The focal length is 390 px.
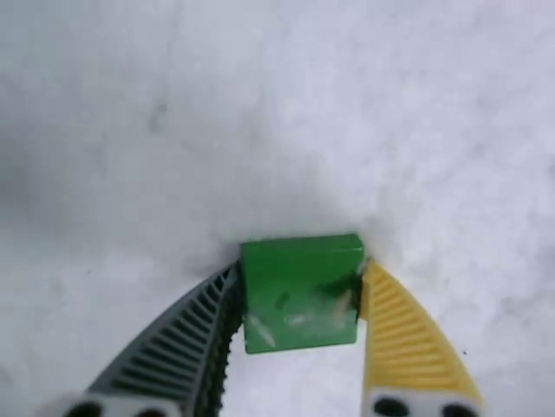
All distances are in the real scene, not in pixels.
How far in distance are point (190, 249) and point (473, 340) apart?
0.361ft

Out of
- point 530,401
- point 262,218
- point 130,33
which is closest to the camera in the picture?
point 130,33

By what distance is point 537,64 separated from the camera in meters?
0.109

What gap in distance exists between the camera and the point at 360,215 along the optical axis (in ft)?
0.418

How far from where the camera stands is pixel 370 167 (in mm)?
121

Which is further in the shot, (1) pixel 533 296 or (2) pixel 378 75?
(1) pixel 533 296

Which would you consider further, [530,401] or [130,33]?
[530,401]

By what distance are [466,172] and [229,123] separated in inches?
2.92

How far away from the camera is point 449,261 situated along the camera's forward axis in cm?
13.4

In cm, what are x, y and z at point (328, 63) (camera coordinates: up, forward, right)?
(4.0, 10.9, 1.4)

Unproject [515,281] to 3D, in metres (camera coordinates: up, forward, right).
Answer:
(-0.025, 0.137, 0.083)

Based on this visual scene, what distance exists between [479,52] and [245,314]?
0.334 ft

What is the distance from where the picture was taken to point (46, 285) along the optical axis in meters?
0.138

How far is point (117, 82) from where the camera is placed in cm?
11.1

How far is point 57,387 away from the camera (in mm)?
158

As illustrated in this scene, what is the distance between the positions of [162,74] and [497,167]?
0.338 feet

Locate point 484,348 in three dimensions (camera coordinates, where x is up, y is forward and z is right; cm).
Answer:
(-5.3, 14.9, 7.8)

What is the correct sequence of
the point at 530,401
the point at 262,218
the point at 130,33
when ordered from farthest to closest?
the point at 530,401, the point at 262,218, the point at 130,33

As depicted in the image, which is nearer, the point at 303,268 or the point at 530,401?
the point at 303,268

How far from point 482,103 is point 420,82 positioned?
20 millimetres

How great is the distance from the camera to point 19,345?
14.9cm

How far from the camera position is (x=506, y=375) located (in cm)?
15.3

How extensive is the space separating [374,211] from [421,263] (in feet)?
0.087
